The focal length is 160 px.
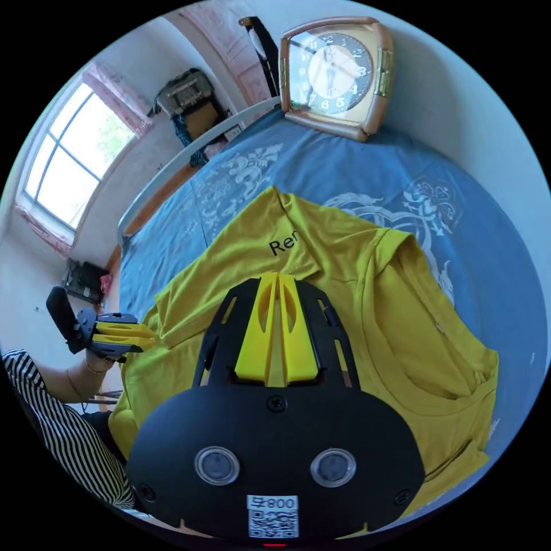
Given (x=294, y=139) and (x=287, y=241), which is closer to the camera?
(x=287, y=241)

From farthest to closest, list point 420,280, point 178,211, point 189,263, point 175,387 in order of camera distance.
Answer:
point 178,211, point 189,263, point 175,387, point 420,280

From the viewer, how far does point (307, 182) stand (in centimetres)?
33.1

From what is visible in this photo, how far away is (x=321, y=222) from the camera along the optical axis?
0.892 feet

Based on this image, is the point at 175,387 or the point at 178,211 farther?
the point at 178,211

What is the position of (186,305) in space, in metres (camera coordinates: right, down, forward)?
(-0.197, 0.052, 0.315)

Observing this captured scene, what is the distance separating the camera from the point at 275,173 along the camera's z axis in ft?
1.253

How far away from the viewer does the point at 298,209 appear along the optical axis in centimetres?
28.6

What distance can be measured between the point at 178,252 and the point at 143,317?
0.231m

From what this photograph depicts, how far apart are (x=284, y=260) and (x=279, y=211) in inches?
4.49

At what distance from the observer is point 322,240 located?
26.3cm

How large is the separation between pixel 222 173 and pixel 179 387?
665 millimetres

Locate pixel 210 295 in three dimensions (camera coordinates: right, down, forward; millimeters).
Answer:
(-131, 28, 301)

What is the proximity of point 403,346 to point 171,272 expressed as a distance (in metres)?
0.543

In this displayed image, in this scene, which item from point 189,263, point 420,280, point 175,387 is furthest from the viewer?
point 189,263

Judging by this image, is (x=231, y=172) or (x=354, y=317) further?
(x=231, y=172)

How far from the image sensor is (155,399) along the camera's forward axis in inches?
11.35

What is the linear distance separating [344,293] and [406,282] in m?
0.098

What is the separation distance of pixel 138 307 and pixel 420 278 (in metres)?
0.733

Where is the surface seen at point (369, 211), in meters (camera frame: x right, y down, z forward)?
(0.170, -0.129, 0.257)

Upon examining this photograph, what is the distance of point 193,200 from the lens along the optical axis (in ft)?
1.645

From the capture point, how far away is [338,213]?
0.871 feet

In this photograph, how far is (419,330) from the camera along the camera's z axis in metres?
0.167
